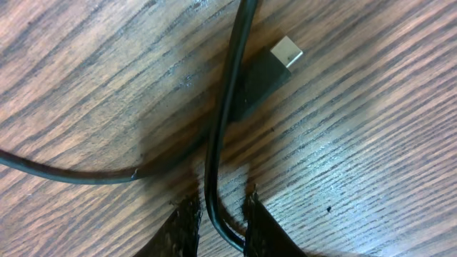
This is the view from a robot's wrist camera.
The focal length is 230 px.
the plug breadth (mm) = 12
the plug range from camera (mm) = 73
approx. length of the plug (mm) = 28
